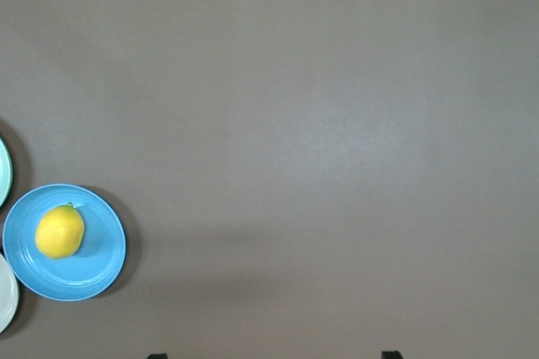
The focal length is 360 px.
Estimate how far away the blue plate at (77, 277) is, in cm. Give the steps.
True span ~ 19.9 cm
Edges: (64, 184), (64, 300)
Span in the image = 300 - 184 = 116 px
Depth = focal length * true span / span in the image = 360 * 19.9 / 116 = 61.8 cm
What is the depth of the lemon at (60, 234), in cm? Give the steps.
True span ~ 7.6 cm
Edges: (48, 211), (70, 254)
Span in the image = sqrt((70 - 48)**2 + (254 - 211)**2) = 48 px
Depth = focal length * true span / span in the image = 360 * 7.6 / 48 = 57.0 cm
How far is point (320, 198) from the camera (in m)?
0.623
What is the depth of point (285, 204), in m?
0.623
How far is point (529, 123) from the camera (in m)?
0.619
